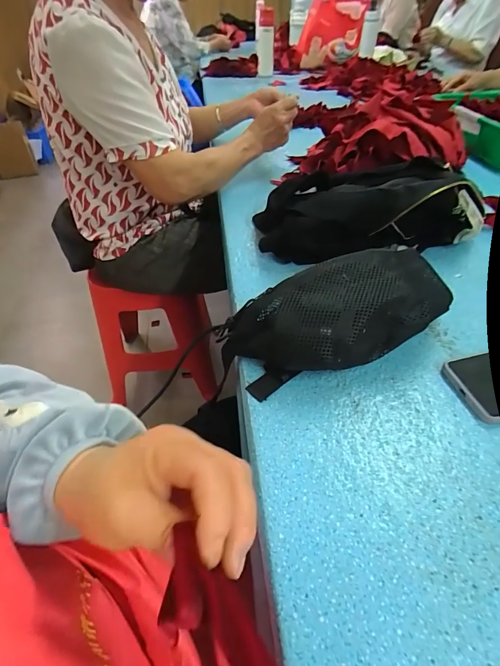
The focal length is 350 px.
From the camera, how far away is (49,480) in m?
0.23

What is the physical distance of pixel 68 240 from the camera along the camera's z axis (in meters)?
0.82

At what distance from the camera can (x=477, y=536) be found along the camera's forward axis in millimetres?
277

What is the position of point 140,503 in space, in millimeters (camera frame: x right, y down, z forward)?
(-57, 88, 183)

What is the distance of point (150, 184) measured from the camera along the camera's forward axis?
634 mm

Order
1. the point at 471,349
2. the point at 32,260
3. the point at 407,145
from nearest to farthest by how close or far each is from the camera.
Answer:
the point at 471,349
the point at 407,145
the point at 32,260

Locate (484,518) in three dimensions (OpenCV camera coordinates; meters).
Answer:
(0.189, 0.149, 0.285)

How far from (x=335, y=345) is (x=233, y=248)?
0.30 metres

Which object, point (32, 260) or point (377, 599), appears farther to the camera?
point (32, 260)

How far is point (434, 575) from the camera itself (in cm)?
25.9

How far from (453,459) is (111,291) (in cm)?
83.2

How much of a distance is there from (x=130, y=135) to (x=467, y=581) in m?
0.69

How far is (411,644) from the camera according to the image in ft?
0.77

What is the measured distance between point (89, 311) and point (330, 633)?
1998 mm

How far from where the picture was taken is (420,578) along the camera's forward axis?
259 millimetres

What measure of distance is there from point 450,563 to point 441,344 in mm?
235

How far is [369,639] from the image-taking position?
0.24 meters

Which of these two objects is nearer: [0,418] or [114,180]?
[0,418]

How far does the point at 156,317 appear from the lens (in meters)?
1.49

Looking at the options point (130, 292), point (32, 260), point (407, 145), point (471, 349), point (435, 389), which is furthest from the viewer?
point (32, 260)

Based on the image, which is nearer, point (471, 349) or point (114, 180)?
point (471, 349)

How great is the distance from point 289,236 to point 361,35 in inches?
56.12

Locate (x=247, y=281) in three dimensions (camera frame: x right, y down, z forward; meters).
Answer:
(-0.004, -0.076, 0.528)
